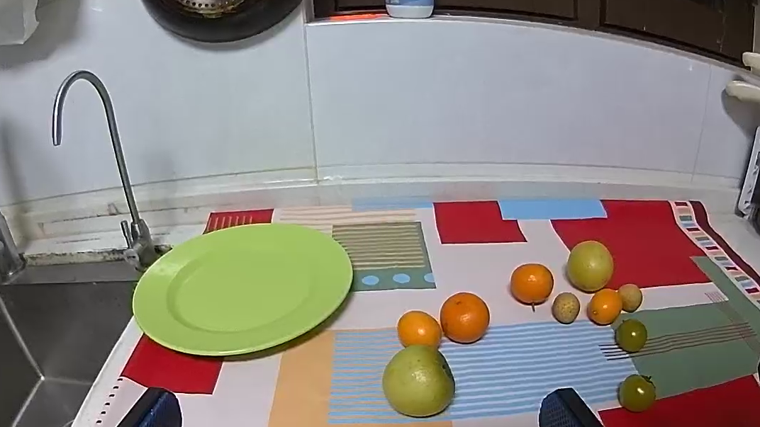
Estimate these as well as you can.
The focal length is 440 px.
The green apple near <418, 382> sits 0.27 metres from the camera.
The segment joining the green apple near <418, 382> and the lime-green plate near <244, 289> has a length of 0.22 metres.
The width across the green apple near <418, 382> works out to 0.05 metres.
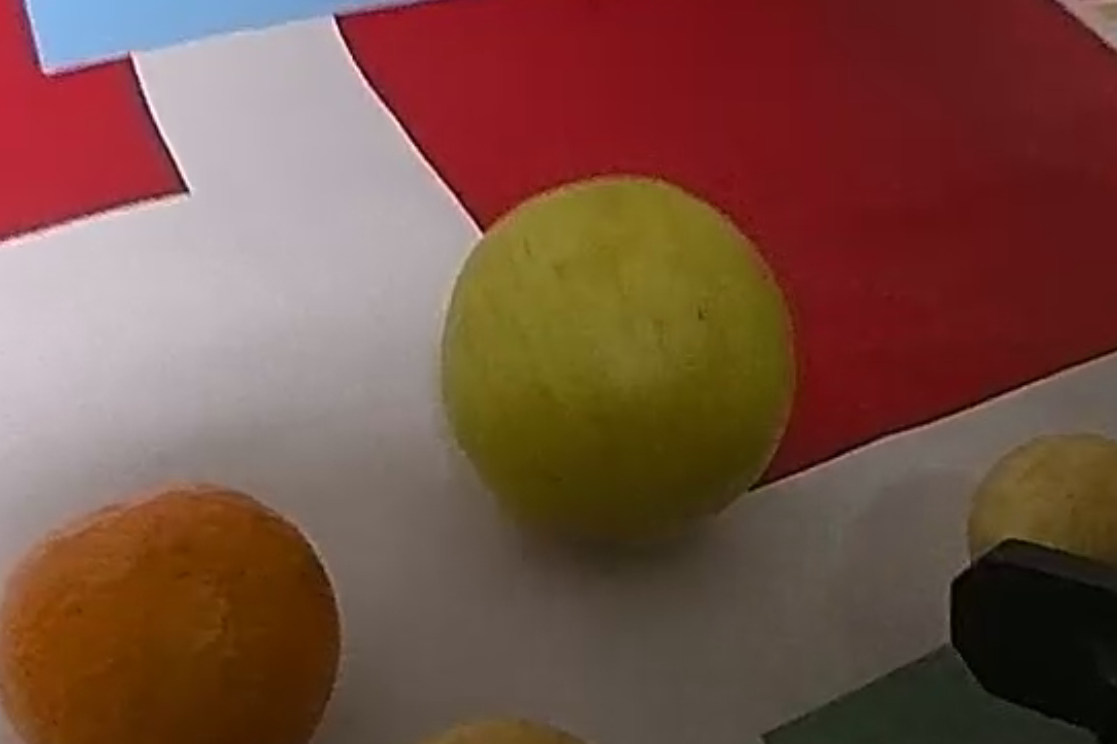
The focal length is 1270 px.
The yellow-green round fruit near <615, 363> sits 0.16 metres from the camera.
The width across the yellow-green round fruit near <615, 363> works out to 0.05 metres.
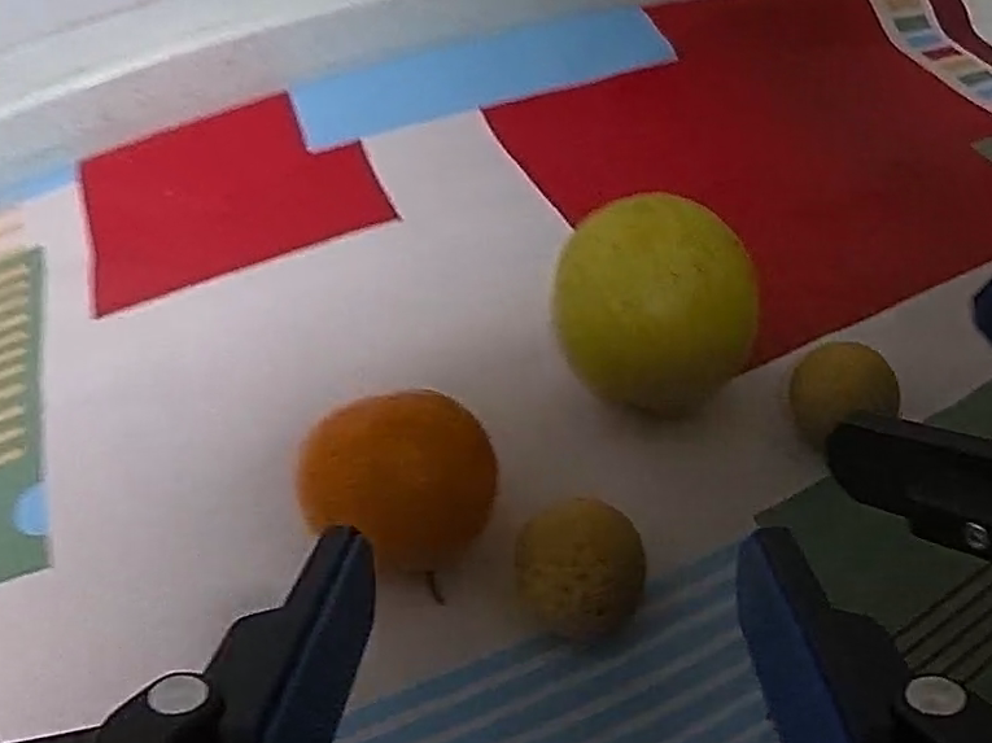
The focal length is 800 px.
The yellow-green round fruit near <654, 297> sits 0.17 metres from the camera.
